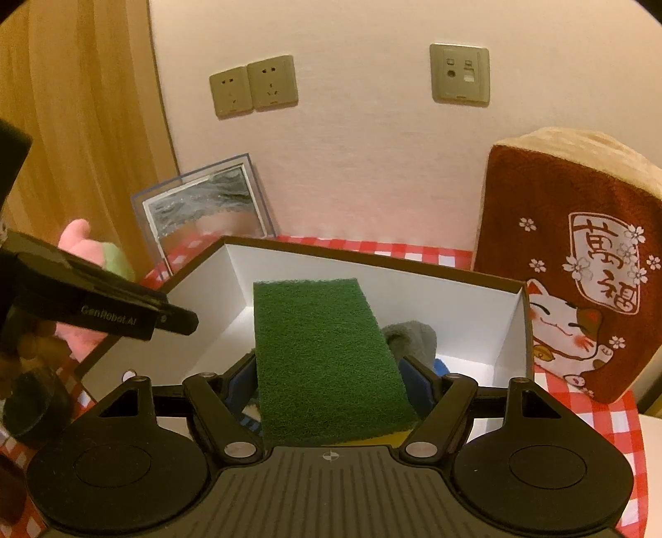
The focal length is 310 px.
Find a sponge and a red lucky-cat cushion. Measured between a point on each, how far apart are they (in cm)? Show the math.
Sponge: pixel (327, 356), depth ≈ 13.4 cm
Red lucky-cat cushion: pixel (579, 269), depth ≈ 20.6 cm
Gap in the image plane ≈ 22.5 cm
Depth gap = 20.6 − 13.4 = 7.2 cm
Total distance = √(gap in the image plane² + depth gap²) = √(22.5² + 7.2²) = 23.6 cm
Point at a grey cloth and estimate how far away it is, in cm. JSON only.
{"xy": [414, 335], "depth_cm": 22.8}
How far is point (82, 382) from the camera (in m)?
0.20
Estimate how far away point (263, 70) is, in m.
0.41
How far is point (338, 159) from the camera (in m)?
0.47
